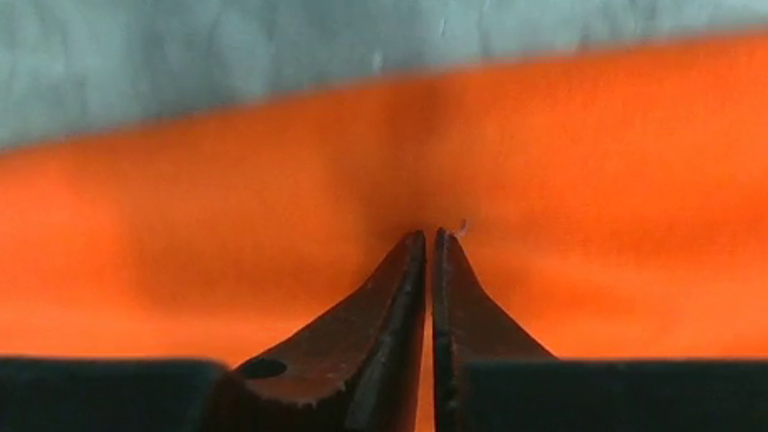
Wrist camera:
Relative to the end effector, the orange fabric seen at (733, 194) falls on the right.
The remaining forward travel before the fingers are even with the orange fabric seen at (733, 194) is 0.01 m.
